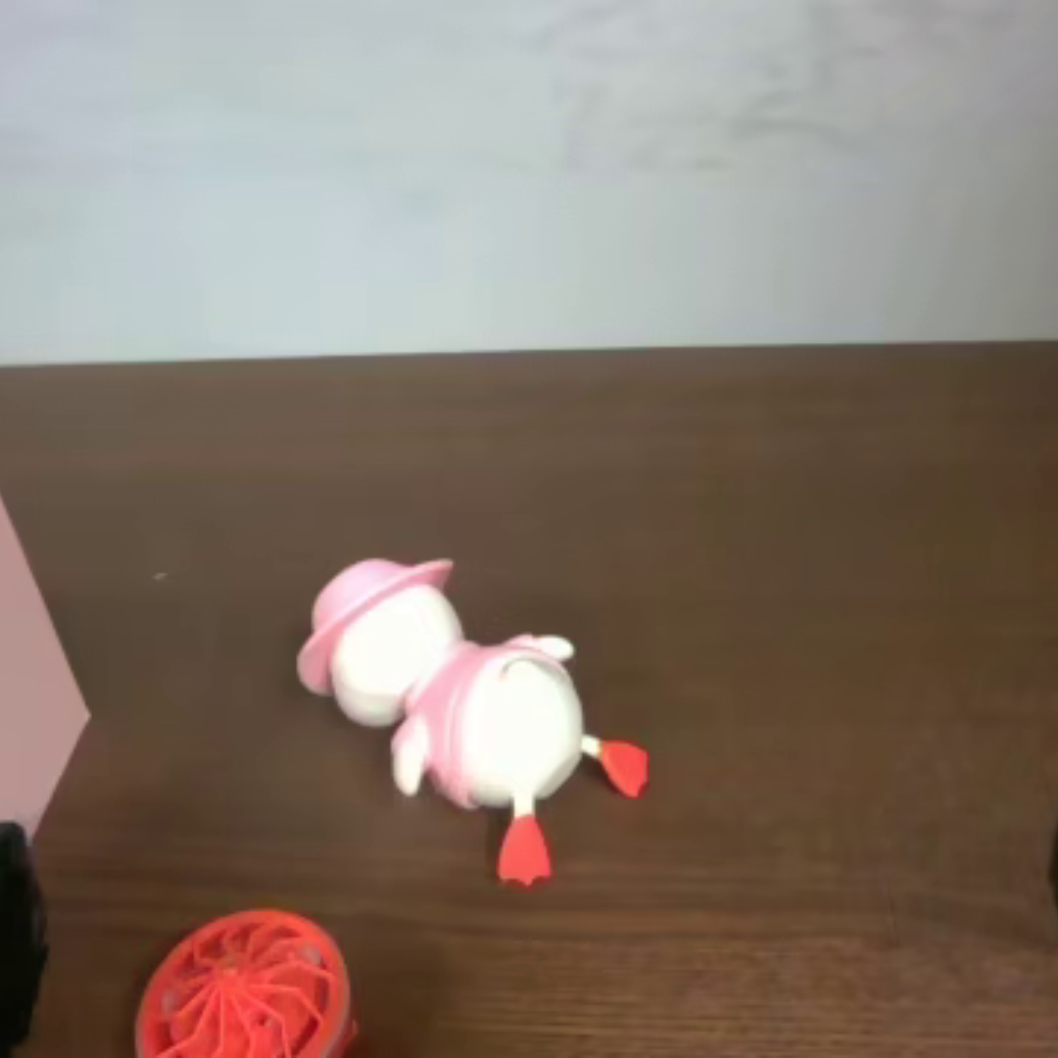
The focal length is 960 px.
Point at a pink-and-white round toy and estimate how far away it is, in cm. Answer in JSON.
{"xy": [486, 703], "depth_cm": 29.0}
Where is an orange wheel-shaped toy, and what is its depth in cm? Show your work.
Position in the image: (251, 985)
Edge pixels: (151, 984), (348, 984)
Apparent size = 348 - 151 = 197 px
True size ≈ 5.1 cm
Distance = focal length × true size / apparent size = 960 × 5.1 / 197 = 24.9 cm
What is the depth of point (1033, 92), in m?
0.52
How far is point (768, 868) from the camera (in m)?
0.29
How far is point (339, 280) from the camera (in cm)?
60.2
